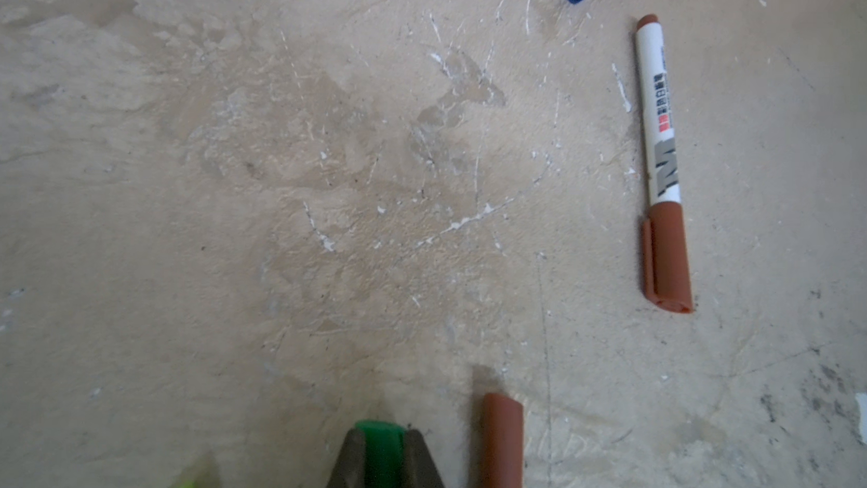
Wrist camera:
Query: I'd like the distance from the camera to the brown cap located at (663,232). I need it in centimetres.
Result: 14.1
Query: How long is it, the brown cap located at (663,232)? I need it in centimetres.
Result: 4.1
